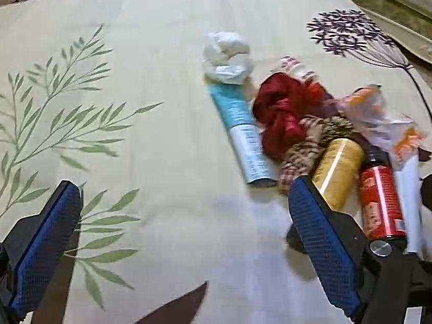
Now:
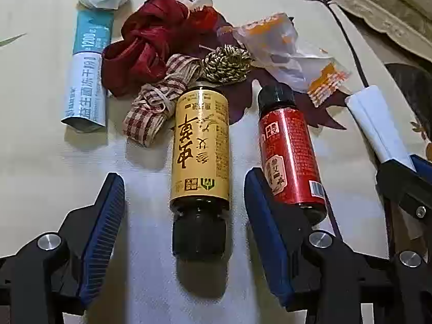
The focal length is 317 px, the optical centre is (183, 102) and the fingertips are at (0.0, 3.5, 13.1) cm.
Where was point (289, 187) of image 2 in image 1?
[381, 225]
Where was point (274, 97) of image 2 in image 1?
[370, 157]
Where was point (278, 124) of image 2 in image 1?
[373, 179]
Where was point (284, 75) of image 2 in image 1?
[375, 138]
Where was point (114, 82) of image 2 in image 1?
[273, 148]
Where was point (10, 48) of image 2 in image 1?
[151, 114]
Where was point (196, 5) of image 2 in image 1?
[308, 82]
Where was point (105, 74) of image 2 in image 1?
[265, 143]
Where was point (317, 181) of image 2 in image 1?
[401, 219]
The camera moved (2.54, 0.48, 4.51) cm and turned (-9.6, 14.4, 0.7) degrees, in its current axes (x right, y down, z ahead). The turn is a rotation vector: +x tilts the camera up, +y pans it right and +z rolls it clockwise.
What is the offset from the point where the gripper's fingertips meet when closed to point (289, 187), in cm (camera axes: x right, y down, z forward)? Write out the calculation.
Match in image 1: (381, 225)
Lens distortion: too large to triangulate
Depth by eye ≈ 11.3 cm
Right of the camera ≈ 4.0 cm
Down from the camera ≈ 3.2 cm
Offset = (right, down, depth) − fingertips = (4.0, 3.2, 11.3) − (0.0, 3.5, 13.1) = (4.0, -0.3, -1.8) cm
Between the fingers? maybe
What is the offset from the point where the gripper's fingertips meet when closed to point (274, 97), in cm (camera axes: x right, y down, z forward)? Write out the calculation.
Match in image 1: (370, 157)
Lens distortion: too large to triangulate
Depth by eye ≈ 14.9 cm
Right of the camera = (x − centre x) × depth ÷ focal length = (274 − 183) × 14.9 ÷ 317 = 4.3 cm
Down from the camera = (y − centre y) × depth ÷ focal length = (97 − 102) × 14.9 ÷ 317 = -0.2 cm
Offset = (right, down, depth) − fingertips = (4.3, -0.2, 14.9) − (0.0, 3.5, 13.1) = (4.3, -3.7, 1.8) cm
Between the fingers? no
